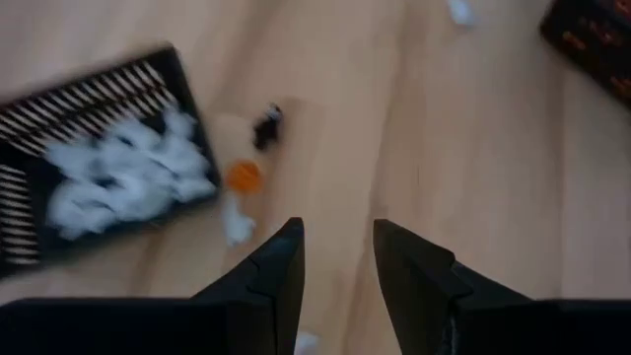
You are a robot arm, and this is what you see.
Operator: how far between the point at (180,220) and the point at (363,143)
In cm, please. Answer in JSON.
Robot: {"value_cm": 14.6}
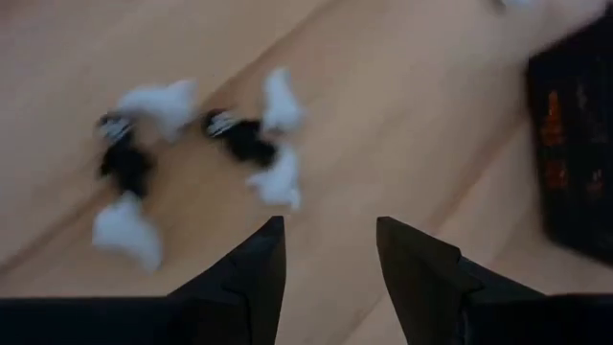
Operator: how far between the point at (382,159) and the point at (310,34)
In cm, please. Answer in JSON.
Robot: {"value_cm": 7.6}
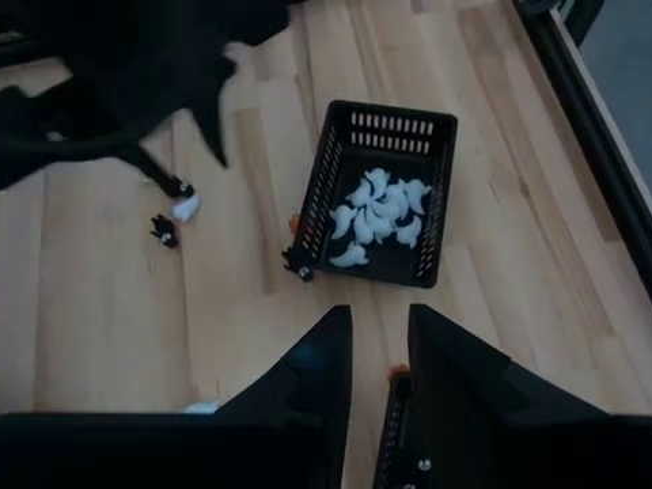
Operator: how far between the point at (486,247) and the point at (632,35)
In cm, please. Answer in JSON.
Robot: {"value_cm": 166.5}
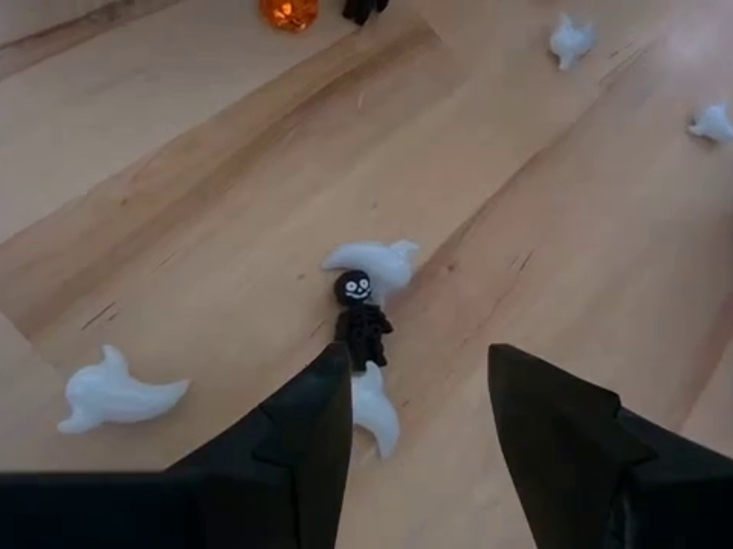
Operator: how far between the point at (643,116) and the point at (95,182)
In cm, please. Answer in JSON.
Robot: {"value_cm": 26.5}
